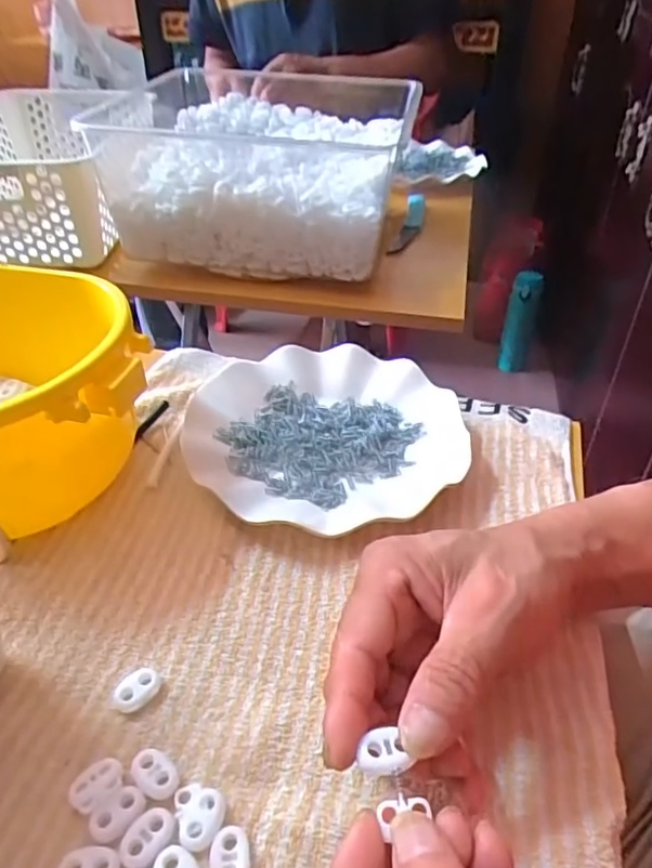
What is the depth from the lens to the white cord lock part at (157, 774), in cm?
26.1
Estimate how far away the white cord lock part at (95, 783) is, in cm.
25.8
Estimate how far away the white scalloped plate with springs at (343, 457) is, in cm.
42.5
